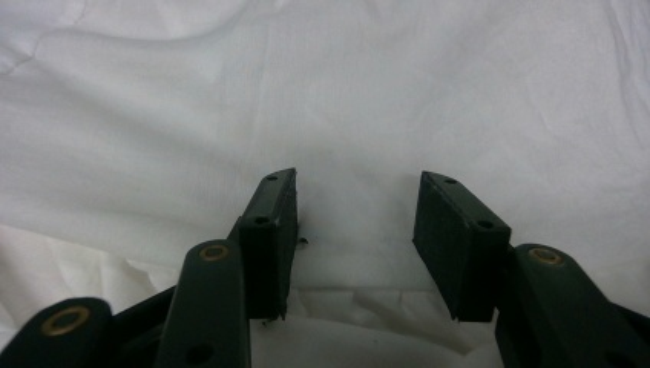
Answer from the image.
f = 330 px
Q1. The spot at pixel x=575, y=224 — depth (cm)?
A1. Close to 14.2cm.

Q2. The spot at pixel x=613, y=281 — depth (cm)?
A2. Close to 11.8cm.

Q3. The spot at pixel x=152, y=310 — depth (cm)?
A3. Close to 6.8cm.

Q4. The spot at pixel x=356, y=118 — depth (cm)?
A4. Close to 16.2cm.

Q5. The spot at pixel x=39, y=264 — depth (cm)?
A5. Close to 14.3cm.

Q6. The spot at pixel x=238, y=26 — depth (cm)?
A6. Close to 17.6cm.

